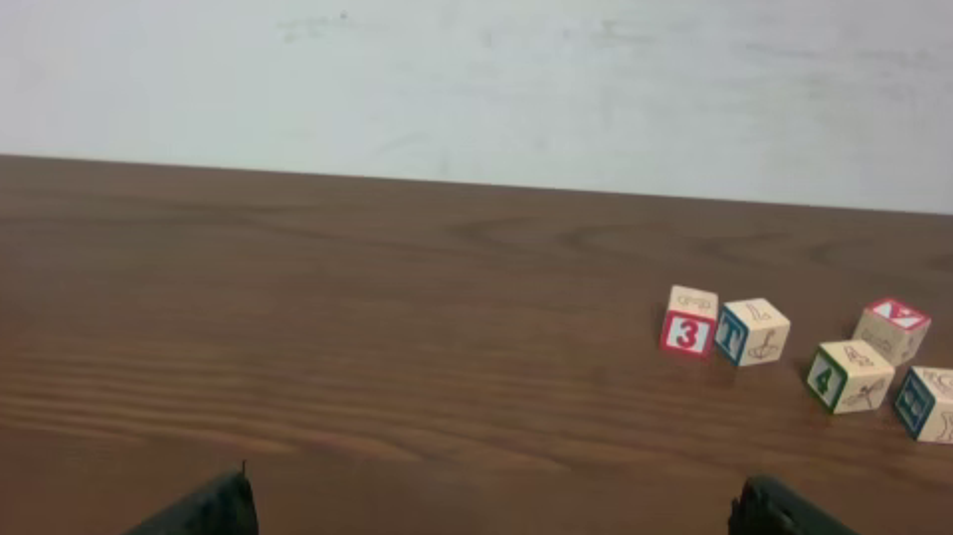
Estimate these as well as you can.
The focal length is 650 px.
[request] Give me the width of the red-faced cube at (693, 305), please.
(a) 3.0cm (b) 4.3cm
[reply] (a)
